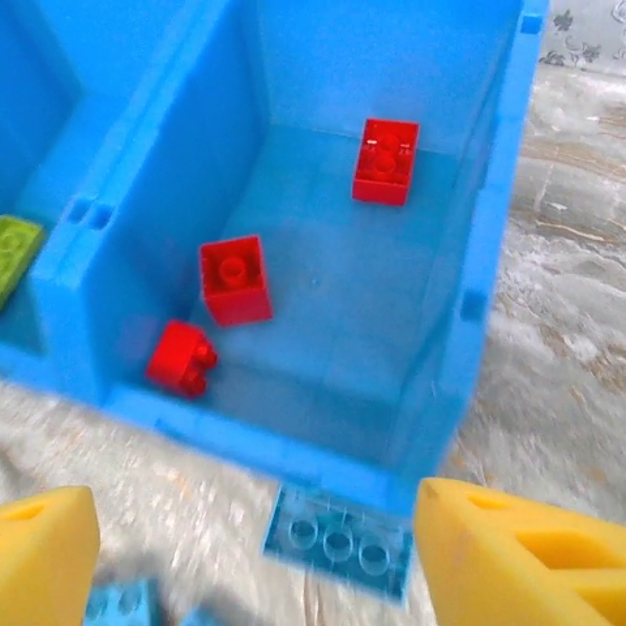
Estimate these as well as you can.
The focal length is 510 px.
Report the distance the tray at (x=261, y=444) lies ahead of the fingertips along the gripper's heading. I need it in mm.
101
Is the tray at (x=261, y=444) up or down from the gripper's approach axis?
down
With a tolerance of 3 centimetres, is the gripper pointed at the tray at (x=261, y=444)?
no
